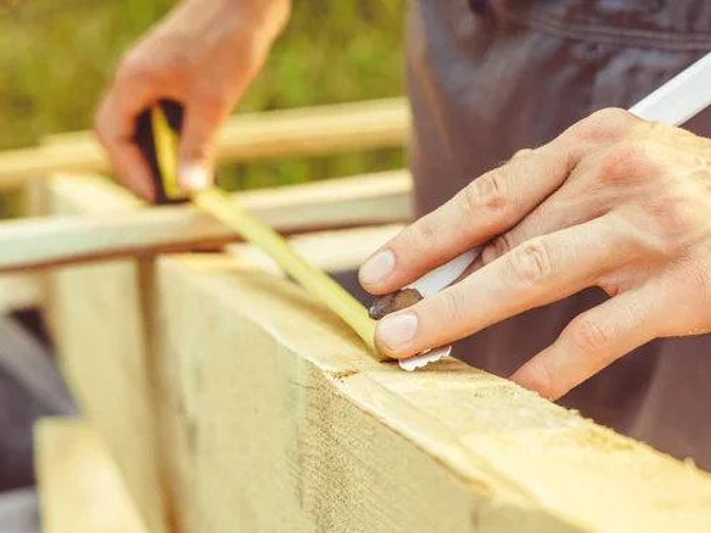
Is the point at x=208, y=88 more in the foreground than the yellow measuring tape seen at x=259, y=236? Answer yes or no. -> no
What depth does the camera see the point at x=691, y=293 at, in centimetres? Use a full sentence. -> The camera is separated from the point at x=691, y=293 by 108.0 cm.
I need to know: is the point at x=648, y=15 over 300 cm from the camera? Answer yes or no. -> no
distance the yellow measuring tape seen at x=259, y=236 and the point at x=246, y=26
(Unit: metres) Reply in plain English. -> Straight-line distance, the yellow measuring tape seen at x=259, y=236 to the point at x=246, y=26: 0.499 m.
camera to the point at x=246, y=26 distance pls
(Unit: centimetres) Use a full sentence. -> The depth of the point at x=246, y=26 is 182.6 cm.
